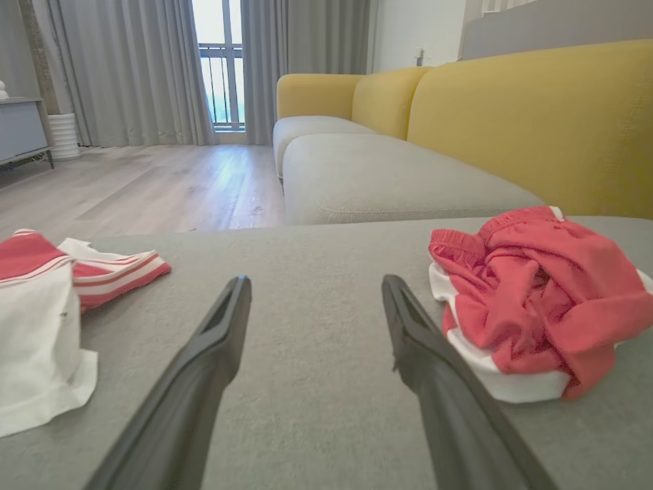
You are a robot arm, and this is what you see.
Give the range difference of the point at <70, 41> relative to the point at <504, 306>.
277 cm
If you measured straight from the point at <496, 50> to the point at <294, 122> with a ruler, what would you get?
117 cm
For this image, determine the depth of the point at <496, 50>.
149 cm
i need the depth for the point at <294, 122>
216 cm
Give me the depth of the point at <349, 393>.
21 cm
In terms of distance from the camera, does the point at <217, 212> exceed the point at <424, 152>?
yes
